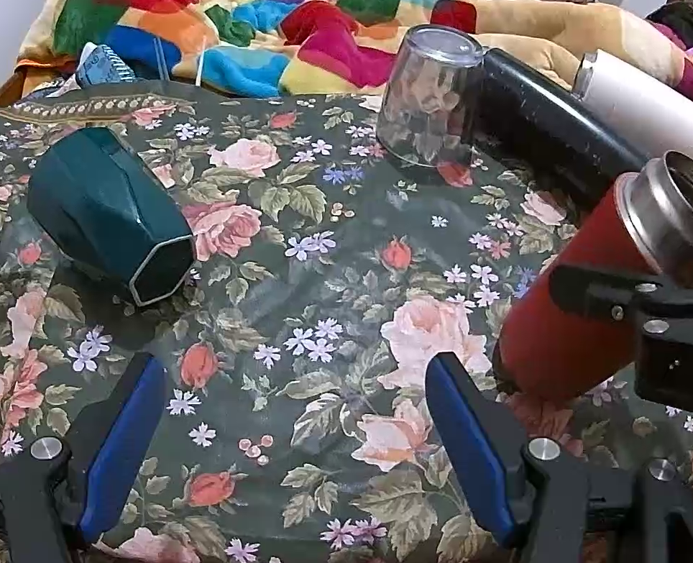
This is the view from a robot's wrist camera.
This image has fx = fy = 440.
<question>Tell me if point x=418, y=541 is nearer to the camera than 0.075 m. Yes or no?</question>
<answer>no</answer>
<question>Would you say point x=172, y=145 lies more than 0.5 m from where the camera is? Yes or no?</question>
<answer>no</answer>
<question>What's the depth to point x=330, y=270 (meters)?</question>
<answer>0.245</answer>
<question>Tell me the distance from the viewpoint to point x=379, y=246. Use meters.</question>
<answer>0.257</answer>
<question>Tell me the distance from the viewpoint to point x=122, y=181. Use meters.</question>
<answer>0.192</answer>
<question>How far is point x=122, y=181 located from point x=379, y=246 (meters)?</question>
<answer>0.146</answer>
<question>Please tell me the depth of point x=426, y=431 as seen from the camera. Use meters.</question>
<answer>0.197</answer>
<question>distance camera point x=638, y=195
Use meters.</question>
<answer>0.121</answer>
